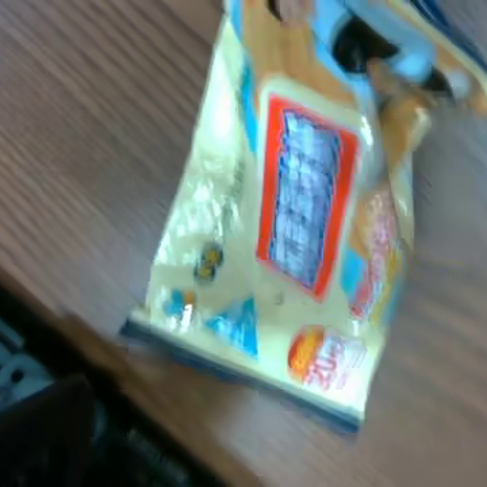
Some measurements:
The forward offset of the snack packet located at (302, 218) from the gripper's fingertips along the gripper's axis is 103 millimetres.
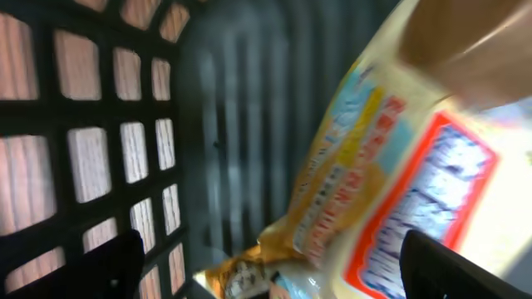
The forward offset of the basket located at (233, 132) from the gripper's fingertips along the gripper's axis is 77 millimetres.
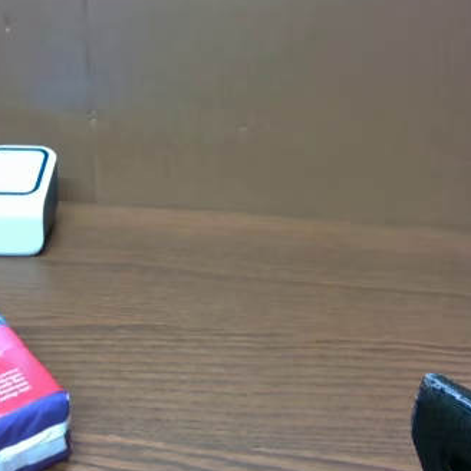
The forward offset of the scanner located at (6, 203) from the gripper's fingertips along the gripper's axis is 383 millimetres.
